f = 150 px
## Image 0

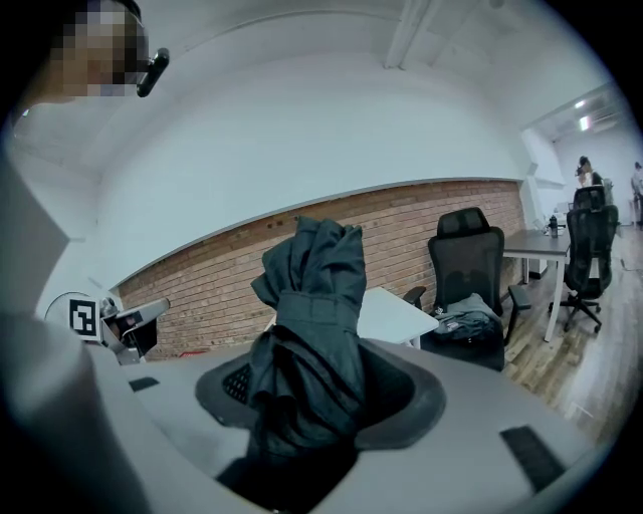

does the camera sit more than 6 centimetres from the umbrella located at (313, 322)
yes

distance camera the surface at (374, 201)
around 100.5 centimetres

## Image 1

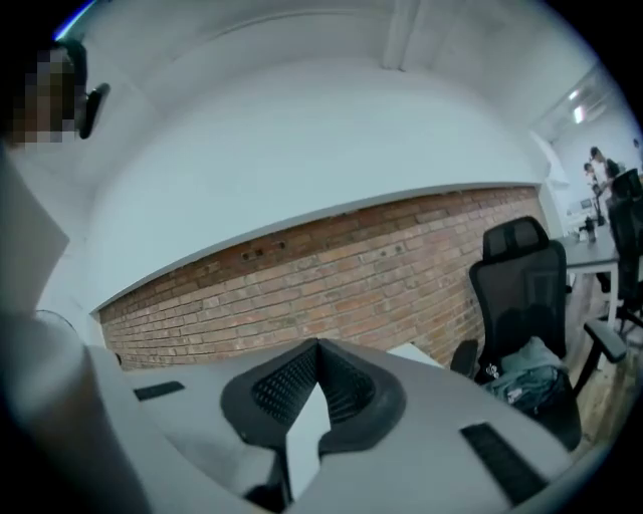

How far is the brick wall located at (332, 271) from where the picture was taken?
around 67.2 centimetres

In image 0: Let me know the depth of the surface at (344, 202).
around 100.0 centimetres

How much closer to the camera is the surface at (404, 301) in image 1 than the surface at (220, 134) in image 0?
16.0 centimetres

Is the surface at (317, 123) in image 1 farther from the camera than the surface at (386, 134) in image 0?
no

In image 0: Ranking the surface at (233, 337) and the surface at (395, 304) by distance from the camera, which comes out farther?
the surface at (233, 337)

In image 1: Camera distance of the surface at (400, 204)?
around 70.4 centimetres

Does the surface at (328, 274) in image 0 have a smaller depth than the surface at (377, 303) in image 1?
yes

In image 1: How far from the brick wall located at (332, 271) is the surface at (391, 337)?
around 41.7 centimetres

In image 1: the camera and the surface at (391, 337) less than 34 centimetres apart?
no

